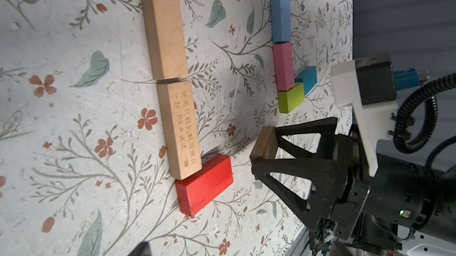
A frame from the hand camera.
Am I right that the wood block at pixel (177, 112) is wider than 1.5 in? no
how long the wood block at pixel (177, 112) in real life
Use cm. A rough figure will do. 7 cm
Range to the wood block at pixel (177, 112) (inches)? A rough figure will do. 8 in
